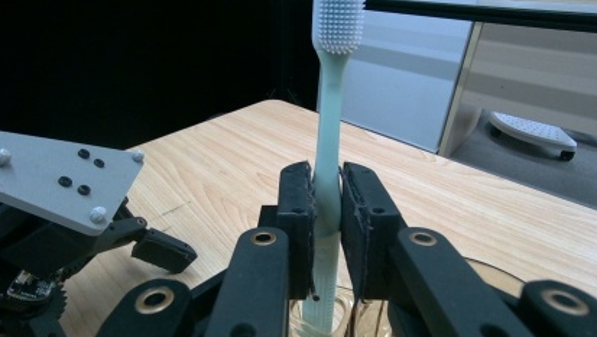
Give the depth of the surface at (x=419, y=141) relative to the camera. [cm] 157.4
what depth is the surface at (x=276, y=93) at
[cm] 158.7
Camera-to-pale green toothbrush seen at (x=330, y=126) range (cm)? 9.6
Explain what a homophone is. A homophone is a word that sounds the same as another word but has a different meaning, such as "pair" and "pear".
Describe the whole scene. A black robotic gripper holds a pale green toothbrush upright, bristles at the top, above a light wood-grain table. Part of another black and grey mechanical device is on the left, and something clear or amber-tinted sits beneath the gripper. Behind the table are a dark area on the left and pale panels on the right.
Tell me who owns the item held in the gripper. Can't tell from the photo.
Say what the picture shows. A black robotic gripper is holding a pale green toothbrush upright over a light wooden table.
